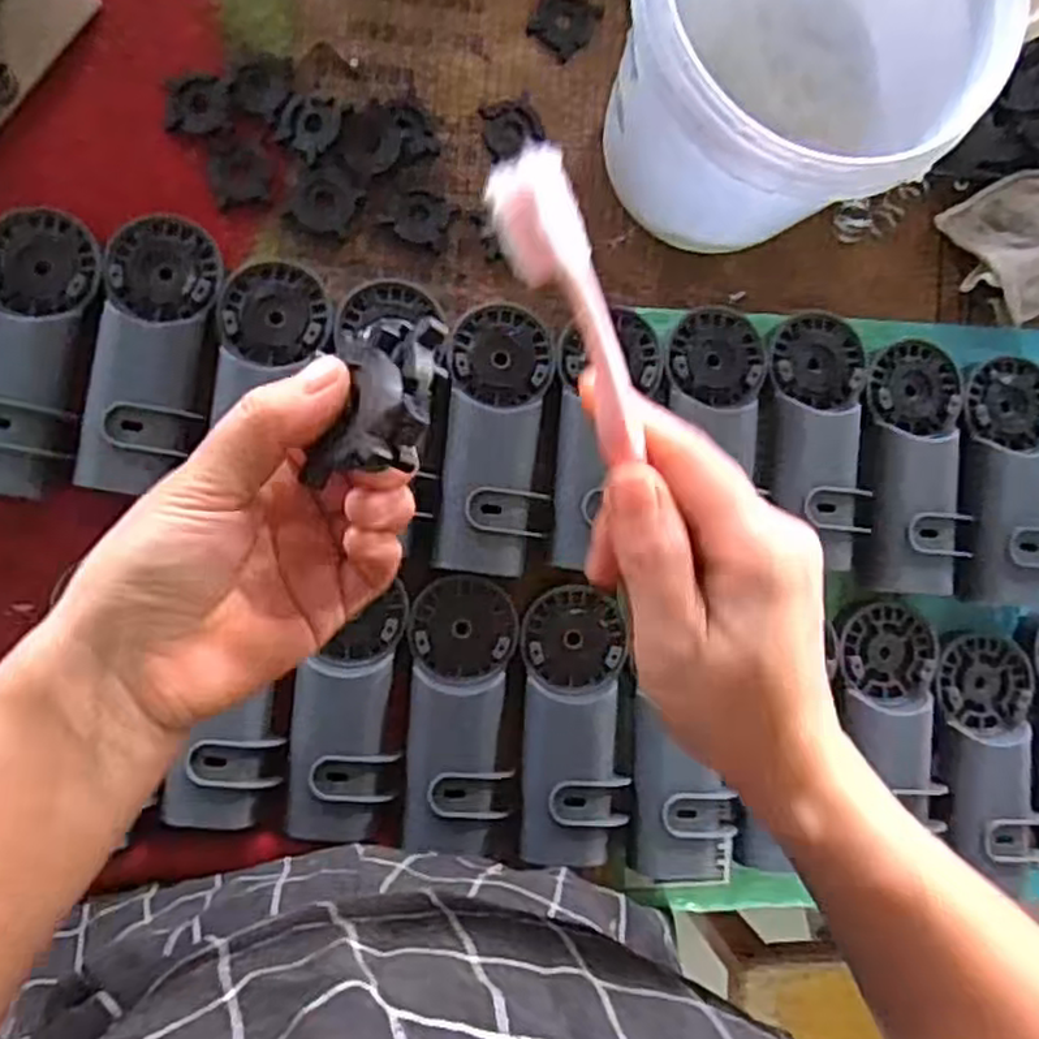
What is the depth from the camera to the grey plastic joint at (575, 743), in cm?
51.0
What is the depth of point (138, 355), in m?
0.476
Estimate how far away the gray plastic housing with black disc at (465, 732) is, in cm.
50.3
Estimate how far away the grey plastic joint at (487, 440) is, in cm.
51.1
